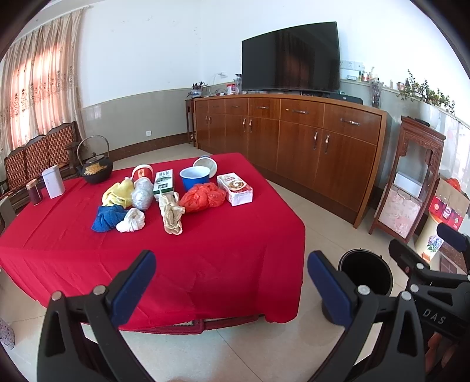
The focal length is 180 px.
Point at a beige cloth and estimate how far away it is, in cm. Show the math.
Position in the image: (172, 212)
Opposite edges: (162, 216), (185, 211)
Apparent size = √((185 - 162)² + (216 - 211)²) = 24 px
Physical size ≈ 4.6 cm
Distance from the camera = focal length · physical size / apparent size = 180 · 4.6 / 24 = 34.5 cm
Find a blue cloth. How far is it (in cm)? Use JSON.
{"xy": [108, 217], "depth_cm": 33.1}
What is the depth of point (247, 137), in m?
1.636
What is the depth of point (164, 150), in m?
2.643
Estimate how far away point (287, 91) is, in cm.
138.9
